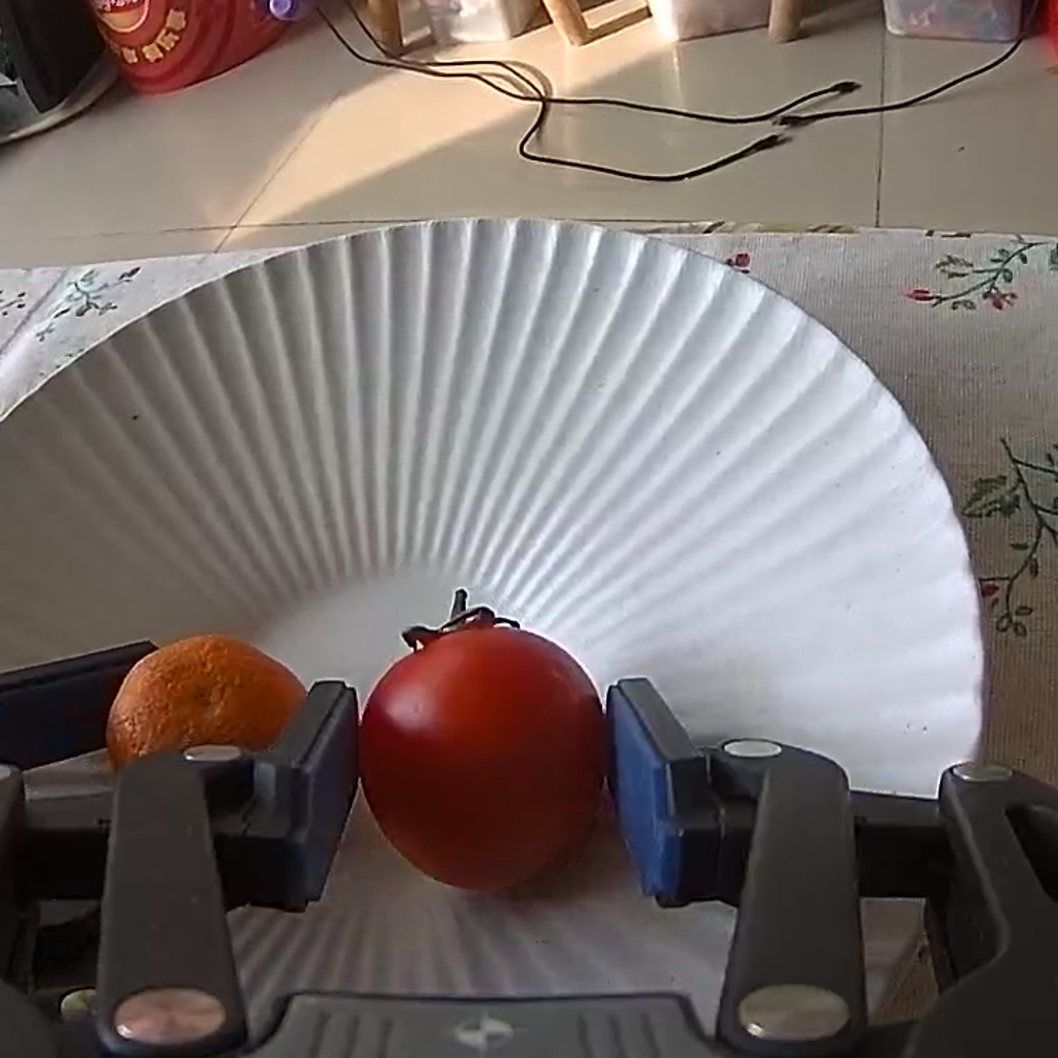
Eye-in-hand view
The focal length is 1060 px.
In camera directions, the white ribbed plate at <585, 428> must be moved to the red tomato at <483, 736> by 20 millimetres to the left, 43 millimetres down and 65 millimetres back.
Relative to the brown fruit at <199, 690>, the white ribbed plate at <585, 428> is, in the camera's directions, 66 millimetres to the right, 44 millimetres up and 37 millimetres forward.
